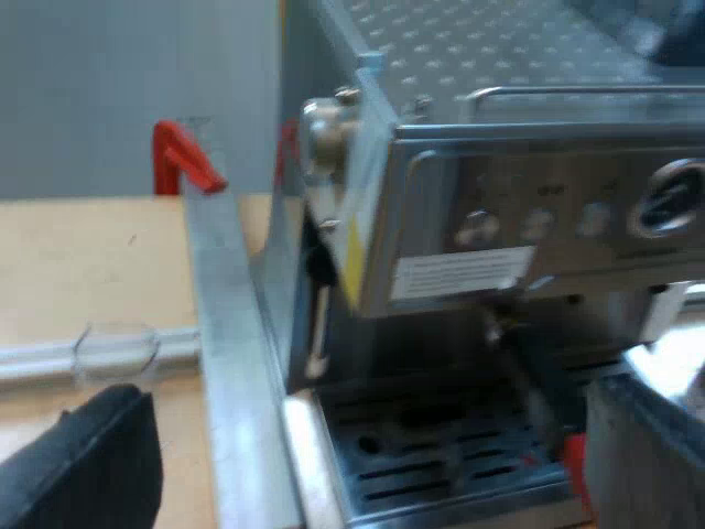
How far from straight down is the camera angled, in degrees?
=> roughly 52°
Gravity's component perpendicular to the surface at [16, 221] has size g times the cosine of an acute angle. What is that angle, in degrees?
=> roughly 0°
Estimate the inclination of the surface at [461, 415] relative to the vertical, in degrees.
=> roughly 89°
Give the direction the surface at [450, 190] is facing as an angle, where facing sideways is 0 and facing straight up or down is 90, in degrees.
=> roughly 0°
